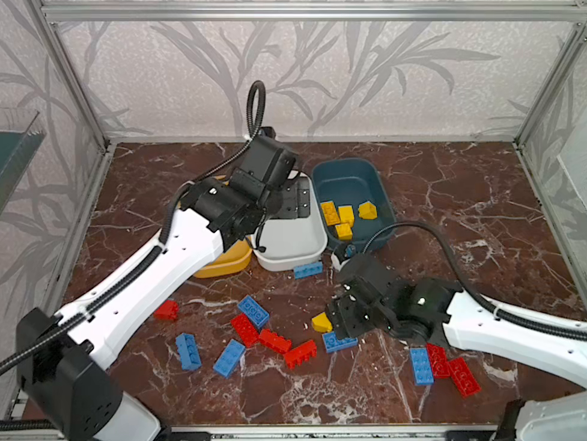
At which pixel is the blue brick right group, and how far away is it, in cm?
(421, 363), 83.9 cm
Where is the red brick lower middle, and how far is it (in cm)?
(300, 355), 83.9 cm
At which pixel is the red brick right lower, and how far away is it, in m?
(465, 382), 0.813 m
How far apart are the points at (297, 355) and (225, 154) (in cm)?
57.7
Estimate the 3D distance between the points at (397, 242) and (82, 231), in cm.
75.5
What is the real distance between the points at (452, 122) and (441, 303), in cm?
79.1
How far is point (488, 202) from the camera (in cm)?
110.1
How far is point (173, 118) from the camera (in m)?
1.216
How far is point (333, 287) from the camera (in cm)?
95.6
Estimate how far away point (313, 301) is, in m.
0.933
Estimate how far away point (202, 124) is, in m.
1.233
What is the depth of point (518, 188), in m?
1.136
